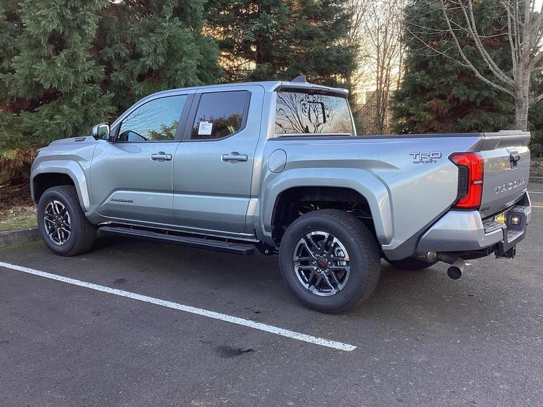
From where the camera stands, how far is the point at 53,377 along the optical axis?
2954 mm

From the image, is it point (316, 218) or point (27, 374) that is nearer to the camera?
point (27, 374)

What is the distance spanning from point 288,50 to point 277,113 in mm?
9299

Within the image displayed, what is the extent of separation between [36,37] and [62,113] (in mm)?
1246

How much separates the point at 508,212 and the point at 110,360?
340cm

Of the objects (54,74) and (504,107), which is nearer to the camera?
(54,74)

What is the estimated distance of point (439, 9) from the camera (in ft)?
43.1

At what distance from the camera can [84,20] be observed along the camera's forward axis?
7.72 metres

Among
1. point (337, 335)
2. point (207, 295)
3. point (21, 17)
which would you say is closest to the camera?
point (337, 335)

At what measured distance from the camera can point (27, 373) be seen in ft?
9.86

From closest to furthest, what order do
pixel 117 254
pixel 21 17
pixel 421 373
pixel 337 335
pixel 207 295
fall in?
pixel 421 373, pixel 337 335, pixel 207 295, pixel 117 254, pixel 21 17

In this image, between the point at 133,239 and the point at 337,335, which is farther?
the point at 133,239

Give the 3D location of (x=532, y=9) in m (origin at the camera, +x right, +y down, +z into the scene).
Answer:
(6.84, -5.09, 12.25)

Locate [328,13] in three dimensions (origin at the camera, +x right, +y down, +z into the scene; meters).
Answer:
(1.59, -5.32, 13.12)

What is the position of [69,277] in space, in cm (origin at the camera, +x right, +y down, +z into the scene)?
(-215, 78, 495)

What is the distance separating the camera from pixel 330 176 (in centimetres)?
379

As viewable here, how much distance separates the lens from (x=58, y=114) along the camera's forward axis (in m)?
7.88

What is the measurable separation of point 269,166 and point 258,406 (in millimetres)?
2096

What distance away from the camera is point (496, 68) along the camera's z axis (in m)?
13.0

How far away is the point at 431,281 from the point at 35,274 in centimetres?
418

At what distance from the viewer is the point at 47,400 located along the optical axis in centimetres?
271

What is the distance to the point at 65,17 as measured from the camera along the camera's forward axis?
25.0 ft

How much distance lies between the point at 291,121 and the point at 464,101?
12.8 metres
